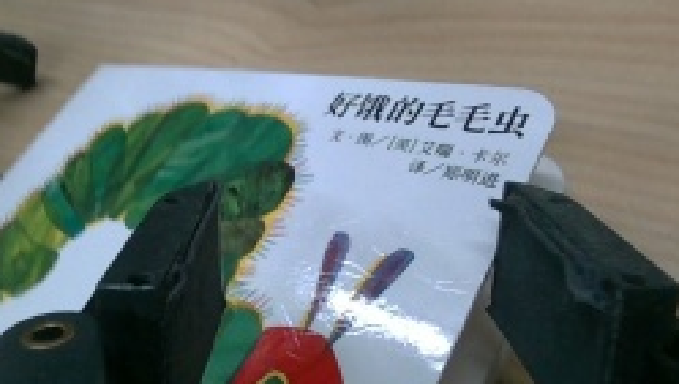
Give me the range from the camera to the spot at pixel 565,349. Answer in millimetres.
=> 79 mm
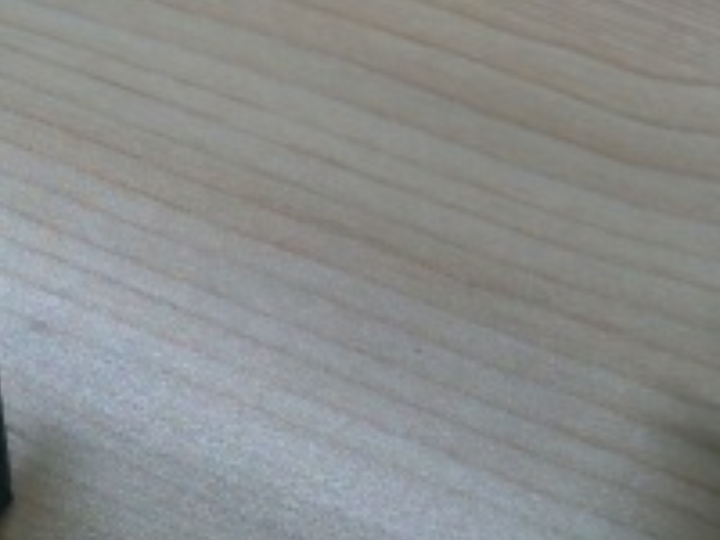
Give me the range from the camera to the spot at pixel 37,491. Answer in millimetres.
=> 94 mm
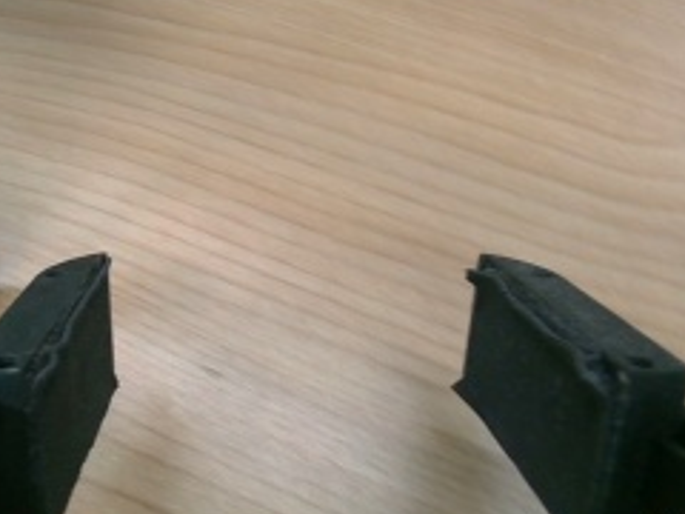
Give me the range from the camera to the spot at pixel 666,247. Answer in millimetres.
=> 144 mm
